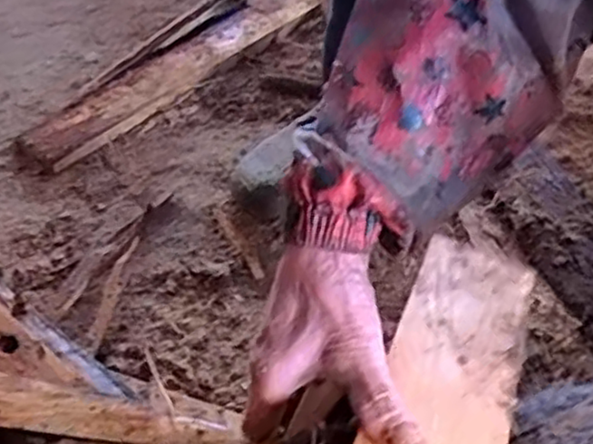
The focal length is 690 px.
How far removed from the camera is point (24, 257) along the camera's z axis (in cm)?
64.7

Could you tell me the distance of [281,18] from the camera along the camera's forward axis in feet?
3.027

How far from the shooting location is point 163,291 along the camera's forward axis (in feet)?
1.987

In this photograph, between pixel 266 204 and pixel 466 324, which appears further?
pixel 266 204

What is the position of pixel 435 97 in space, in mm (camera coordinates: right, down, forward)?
(73, -66, 364)

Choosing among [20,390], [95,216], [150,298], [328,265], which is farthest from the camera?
[95,216]

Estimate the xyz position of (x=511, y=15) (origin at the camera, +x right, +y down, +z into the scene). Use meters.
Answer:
(0.114, -0.109, 0.368)

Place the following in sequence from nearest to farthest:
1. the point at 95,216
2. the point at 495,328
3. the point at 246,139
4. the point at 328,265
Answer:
the point at 328,265, the point at 495,328, the point at 95,216, the point at 246,139

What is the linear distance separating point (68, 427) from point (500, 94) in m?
0.335

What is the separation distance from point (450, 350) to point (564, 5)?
0.198 metres

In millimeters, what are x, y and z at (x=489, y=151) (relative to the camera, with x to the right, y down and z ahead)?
(109, -40, 396)

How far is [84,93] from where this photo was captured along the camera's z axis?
809 millimetres

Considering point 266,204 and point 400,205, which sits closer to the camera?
point 400,205

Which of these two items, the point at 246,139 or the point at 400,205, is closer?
the point at 400,205

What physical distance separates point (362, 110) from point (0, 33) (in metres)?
0.786

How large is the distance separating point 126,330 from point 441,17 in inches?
14.50

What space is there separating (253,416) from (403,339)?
3.87 inches

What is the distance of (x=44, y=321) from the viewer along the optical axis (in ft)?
1.830

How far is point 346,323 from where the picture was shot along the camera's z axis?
36.1cm

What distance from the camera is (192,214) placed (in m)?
0.680

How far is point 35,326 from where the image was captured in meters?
0.542

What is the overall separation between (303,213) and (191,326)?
247 millimetres

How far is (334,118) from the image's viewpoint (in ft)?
1.245
